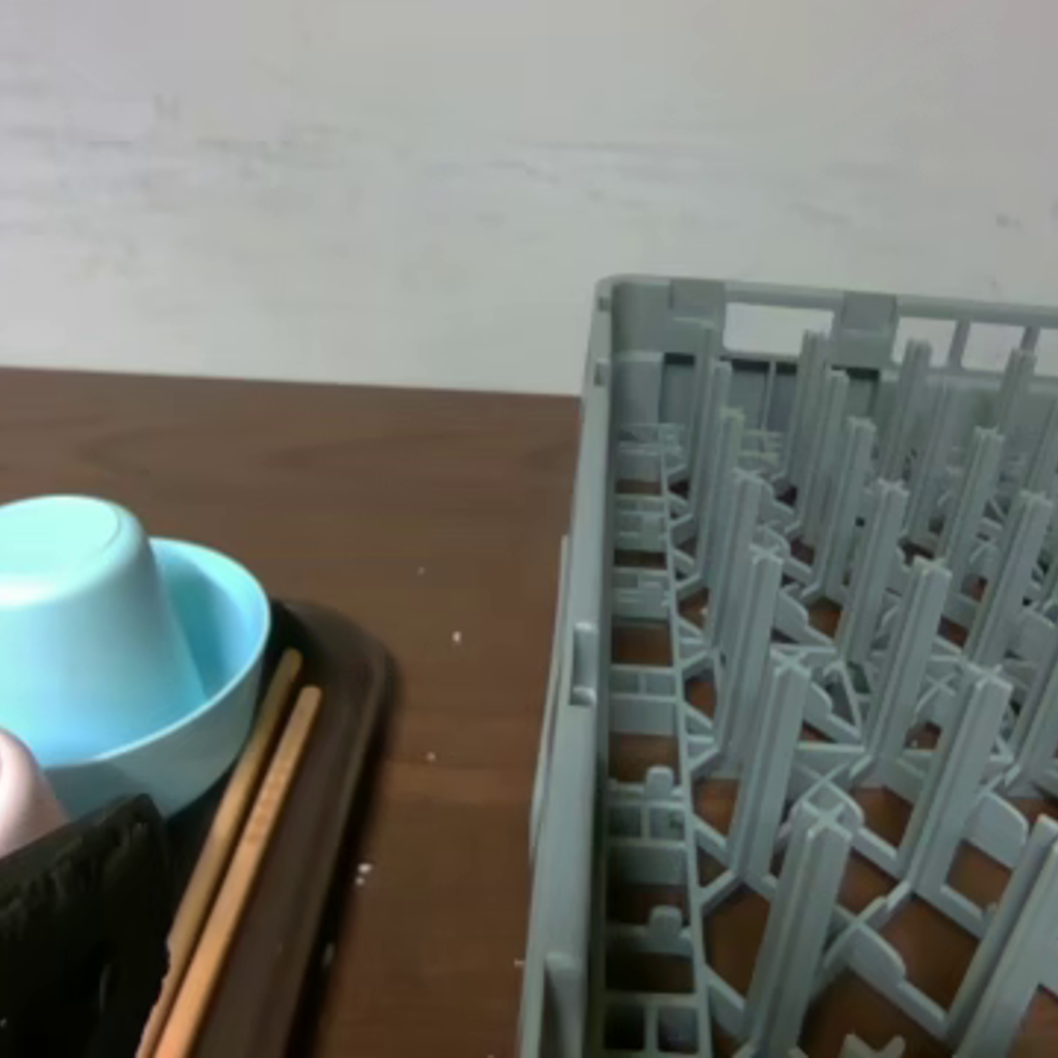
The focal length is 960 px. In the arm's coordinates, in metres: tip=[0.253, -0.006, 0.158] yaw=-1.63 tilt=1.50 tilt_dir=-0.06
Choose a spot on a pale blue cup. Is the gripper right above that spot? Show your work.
Pale blue cup: pixel (69, 671)
Spot straight below the gripper: below the image
Error right in the image ≈ -0.147 m
Error up in the image ≈ 0.143 m
Image right, in the arm's axes = (cos(yaw), sin(yaw)) = (cos(-1.63), sin(-1.63)) = (-0.059, -0.998)
Image up, in the arm's axes = (-sin(yaw), cos(yaw)) = (0.998, -0.059)
Move = error right × image right + error up × image up = -0.147 × (-0.059, -0.998) + 0.143 × (0.998, -0.059) = (0.151, 0.138) m
New position = tip + move = (0.253, -0.006) + (0.151, 0.138) = (0.404, 0.132) m
Distance to move = √(0.151² + 0.138²) = 0.205 m
Lined up (within 0.02 m)? 0.205 ≥ 0.02, so no
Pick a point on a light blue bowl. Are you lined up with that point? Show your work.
Light blue bowl: pixel (166, 765)
Spot straight below the gripper: below the image
Error right in the image ≈ -0.122 m
Error up in the image ≈ 0.137 m
Image right, in the arm's axes = (cos(yaw), sin(yaw)) = (cos(-1.63), sin(-1.63)) = (-0.059, -0.998)
Image up, in the arm's axes = (-sin(yaw), cos(yaw)) = (0.998, -0.059)
Move = error right × image right + error up × image up = -0.122 × (-0.059, -0.998) + 0.137 × (0.998, -0.059) = (0.144, 0.114) m
New position = tip + move = (0.253, -0.006) + (0.144, 0.114) = (0.397, 0.108) m
Distance to move = √(0.144² + 0.114²) = 0.184 m
Lined up (within 0.02 m)? 0.184 ≥ 0.02, so no
